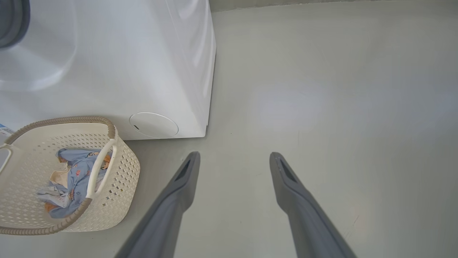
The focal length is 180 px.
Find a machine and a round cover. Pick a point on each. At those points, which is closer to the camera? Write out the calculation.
Machine: at (125, 65), depth: about 25.7 cm
Round cover: at (154, 125), depth: about 39.0 cm
Compare the depths: 25.7 < 39.0
Closer: machine
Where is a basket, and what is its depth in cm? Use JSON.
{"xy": [118, 168], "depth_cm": 33.1}
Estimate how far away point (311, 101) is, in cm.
47.9
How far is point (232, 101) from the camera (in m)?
0.51
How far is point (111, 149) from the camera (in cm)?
40.5
